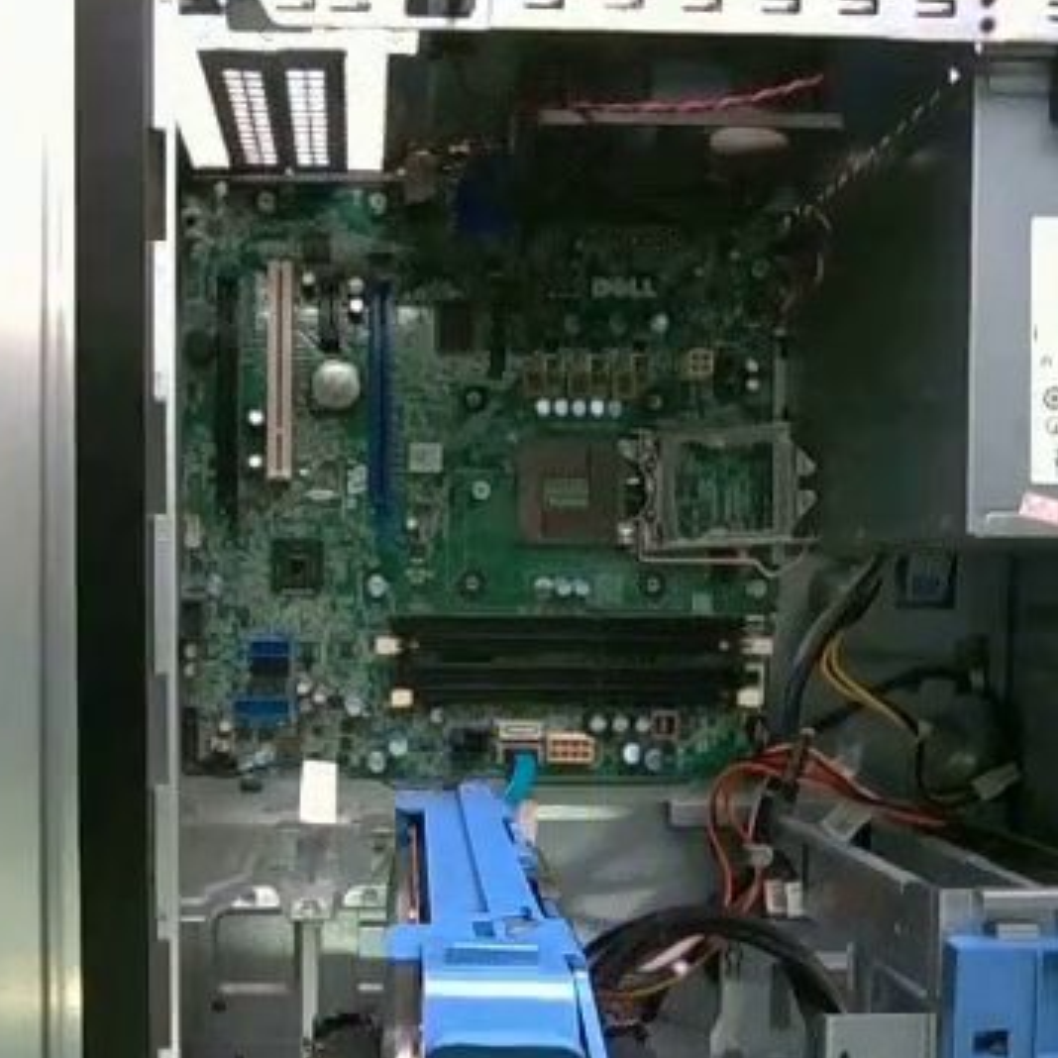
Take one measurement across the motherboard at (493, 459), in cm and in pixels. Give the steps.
Actual size ~ 21.7 cm
Opposite edges: (493, 236), (493, 768)
Size in the image = 768 - 236 = 532 px
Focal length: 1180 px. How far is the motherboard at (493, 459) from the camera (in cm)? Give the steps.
Distance from the camera = focal length * actual size / size in the image = 1180 * 21.7 / 532 = 48.1 cm
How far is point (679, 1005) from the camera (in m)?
0.507
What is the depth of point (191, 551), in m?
0.478
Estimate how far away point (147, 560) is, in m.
0.325
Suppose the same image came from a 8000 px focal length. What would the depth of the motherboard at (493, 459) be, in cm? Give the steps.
Distance from the camera = focal length * actual size / size in the image = 8000 * 21.7 / 532 = 326.3 cm
